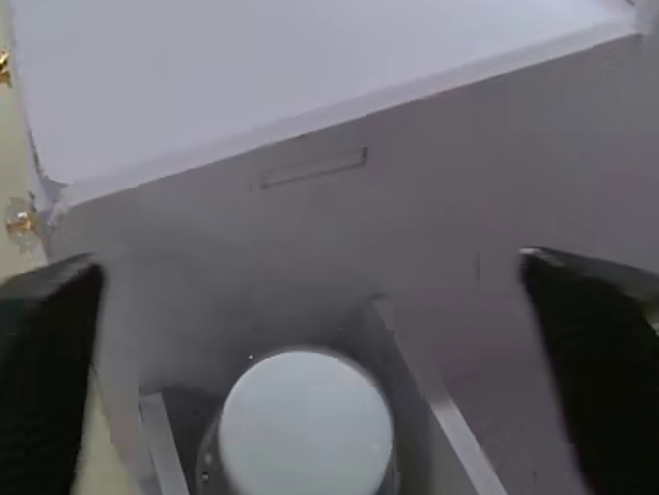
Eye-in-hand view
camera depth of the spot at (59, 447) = 0.078 m
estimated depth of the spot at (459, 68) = 0.123 m
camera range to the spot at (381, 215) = 0.133 m
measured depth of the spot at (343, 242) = 0.134 m
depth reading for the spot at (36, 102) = 0.118 m
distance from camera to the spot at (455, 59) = 0.130 m
